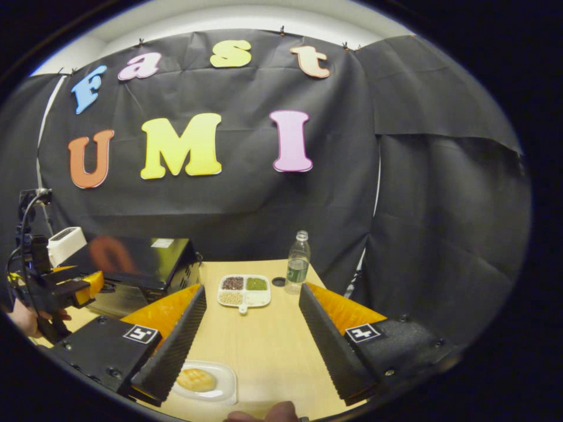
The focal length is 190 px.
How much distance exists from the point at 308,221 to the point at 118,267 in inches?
29.00

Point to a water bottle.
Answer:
(297, 262)

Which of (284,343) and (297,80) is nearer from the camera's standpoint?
(284,343)

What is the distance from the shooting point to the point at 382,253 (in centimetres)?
79.2

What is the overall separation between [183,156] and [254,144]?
0.974 ft

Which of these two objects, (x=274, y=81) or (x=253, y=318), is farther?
(x=274, y=81)

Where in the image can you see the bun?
(195, 379)

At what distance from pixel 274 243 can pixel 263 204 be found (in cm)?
20.6

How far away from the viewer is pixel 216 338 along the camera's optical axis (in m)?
0.325

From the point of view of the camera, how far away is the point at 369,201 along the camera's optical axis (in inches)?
33.50

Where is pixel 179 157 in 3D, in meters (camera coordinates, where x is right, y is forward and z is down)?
(-0.405, 0.654, -0.252)

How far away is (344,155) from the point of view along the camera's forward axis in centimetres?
79.6

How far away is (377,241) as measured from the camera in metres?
0.831

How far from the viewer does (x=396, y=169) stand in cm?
71.7

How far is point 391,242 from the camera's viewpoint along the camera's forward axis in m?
0.748

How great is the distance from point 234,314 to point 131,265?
0.299 metres

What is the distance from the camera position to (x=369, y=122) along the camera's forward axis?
0.773 metres

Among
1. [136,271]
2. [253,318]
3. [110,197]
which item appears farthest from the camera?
[110,197]

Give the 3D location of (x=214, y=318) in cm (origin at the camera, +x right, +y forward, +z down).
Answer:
(-16.3, 39.1, 32.2)
